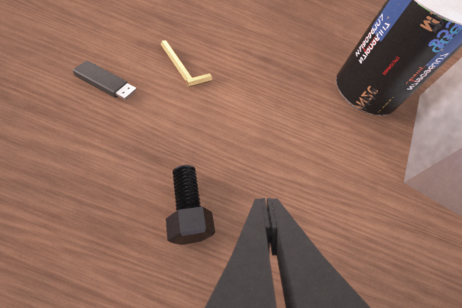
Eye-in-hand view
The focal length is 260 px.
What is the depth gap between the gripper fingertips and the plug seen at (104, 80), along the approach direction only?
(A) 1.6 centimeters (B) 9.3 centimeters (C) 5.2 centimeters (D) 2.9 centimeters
(B)
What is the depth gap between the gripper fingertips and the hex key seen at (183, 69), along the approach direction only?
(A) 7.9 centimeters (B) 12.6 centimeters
(B)
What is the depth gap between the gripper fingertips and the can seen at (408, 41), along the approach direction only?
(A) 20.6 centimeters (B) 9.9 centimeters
(B)
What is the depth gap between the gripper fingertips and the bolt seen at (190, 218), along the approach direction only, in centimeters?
0.9 centimeters.
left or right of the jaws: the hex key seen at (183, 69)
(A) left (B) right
(A)
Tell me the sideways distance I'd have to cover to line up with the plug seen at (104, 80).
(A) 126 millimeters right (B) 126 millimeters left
(B)
